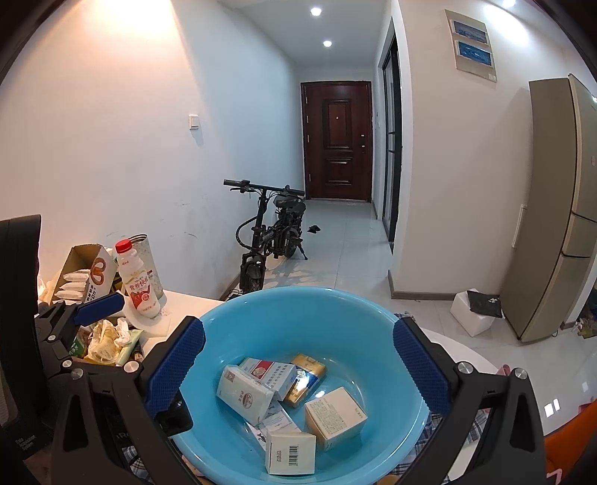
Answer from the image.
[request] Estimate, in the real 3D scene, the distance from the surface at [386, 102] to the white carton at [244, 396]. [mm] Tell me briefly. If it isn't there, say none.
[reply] roughly 3112 millimetres
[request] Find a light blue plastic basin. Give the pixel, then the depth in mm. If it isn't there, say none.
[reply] [299, 321], 352 millimetres
